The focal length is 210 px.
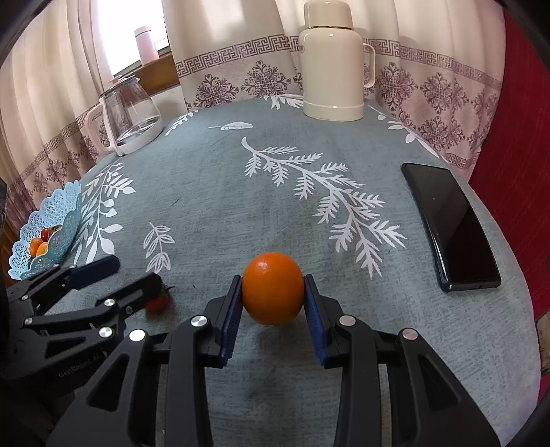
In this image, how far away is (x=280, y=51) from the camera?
41.9 cm

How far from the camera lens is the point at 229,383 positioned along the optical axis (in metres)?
0.10

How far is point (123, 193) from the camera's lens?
0.28 meters

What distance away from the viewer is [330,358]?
6.0 centimetres

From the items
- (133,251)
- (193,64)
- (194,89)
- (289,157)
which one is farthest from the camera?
(194,89)

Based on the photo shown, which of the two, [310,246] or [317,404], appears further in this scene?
[310,246]

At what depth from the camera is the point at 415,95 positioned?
1.618ft

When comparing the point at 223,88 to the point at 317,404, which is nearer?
the point at 317,404

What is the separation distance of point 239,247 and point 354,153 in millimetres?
189

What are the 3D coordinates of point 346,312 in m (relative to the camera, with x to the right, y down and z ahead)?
(0.047, 0.055, 0.124)

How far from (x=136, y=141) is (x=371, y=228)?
53.1 cm

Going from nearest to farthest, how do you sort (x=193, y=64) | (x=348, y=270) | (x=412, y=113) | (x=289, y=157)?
(x=348, y=270) → (x=289, y=157) → (x=193, y=64) → (x=412, y=113)

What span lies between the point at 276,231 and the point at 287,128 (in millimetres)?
222

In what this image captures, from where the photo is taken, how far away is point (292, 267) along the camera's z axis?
10.8 centimetres

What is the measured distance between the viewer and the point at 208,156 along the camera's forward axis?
293mm

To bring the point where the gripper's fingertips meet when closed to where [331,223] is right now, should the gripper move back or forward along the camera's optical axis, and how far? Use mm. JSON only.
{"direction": "forward", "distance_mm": 48}

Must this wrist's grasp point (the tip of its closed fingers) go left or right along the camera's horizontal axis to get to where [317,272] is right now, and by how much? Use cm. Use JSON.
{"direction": "right", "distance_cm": 3.1}

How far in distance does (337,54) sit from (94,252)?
46.8 cm

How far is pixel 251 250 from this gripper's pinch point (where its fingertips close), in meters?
0.05

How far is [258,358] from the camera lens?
0.11 meters

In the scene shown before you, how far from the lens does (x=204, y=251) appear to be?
0.17m

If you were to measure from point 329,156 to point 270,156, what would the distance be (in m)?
0.08

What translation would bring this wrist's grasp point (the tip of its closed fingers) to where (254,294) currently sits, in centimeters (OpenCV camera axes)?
(-1.0, -0.3, -2.8)

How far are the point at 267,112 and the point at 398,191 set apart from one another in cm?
32.3

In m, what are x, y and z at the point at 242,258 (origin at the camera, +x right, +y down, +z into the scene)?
(-0.024, 0.025, 0.166)

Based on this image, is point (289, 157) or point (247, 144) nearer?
point (289, 157)

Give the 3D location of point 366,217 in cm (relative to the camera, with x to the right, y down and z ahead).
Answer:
(8.3, -0.8, 17.6)
